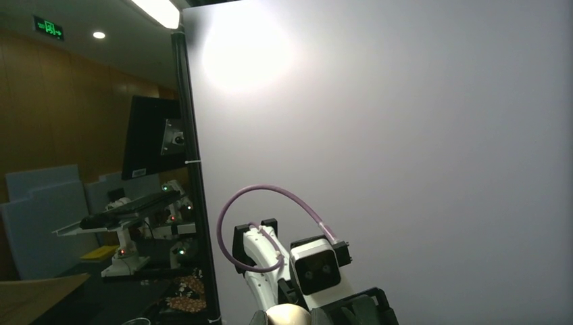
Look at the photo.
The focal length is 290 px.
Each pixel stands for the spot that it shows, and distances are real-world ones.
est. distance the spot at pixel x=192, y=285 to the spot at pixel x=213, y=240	38.3 centimetres
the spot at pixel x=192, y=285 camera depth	109.4 centimetres
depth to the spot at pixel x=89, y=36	345.0 centimetres
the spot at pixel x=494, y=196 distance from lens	75.6 centimetres
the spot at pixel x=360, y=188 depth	77.8 centimetres
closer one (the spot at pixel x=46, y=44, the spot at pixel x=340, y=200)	The spot at pixel x=340, y=200
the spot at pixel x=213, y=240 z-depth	83.0 centimetres
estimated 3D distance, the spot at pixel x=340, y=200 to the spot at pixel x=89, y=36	396.7 centimetres
